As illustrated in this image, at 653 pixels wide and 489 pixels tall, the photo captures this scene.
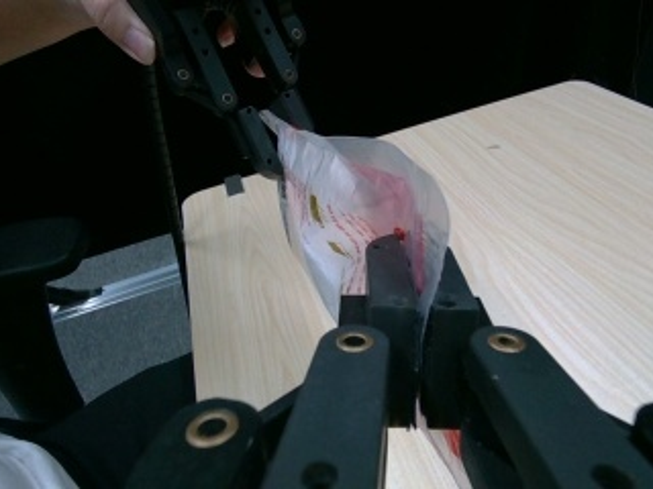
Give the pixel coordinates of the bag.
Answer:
(364,204)

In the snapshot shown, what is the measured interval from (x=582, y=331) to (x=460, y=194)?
0.651 ft

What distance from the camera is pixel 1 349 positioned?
46.5 centimetres

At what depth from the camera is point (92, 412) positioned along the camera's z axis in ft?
1.435

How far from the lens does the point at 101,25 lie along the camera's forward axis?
0.224 meters

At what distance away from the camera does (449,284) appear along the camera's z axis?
0.085 metres

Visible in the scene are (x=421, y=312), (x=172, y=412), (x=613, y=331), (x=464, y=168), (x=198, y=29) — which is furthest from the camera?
(x=464, y=168)

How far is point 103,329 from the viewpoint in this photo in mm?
1295

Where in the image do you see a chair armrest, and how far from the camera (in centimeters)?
(5, 265), 40.2 centimeters

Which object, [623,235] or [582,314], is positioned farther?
[623,235]

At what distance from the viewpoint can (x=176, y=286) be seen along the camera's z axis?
1371 millimetres

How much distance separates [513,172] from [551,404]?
467 mm

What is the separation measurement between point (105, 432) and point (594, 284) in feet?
1.432

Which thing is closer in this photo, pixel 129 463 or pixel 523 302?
pixel 523 302

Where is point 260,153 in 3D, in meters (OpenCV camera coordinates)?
(-0.034, -0.047, 0.233)

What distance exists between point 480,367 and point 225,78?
200mm

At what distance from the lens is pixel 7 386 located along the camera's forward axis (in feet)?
1.642

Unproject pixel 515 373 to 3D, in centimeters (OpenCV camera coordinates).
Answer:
(2.7, 1.9, 6.2)

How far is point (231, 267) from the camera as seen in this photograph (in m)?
0.444
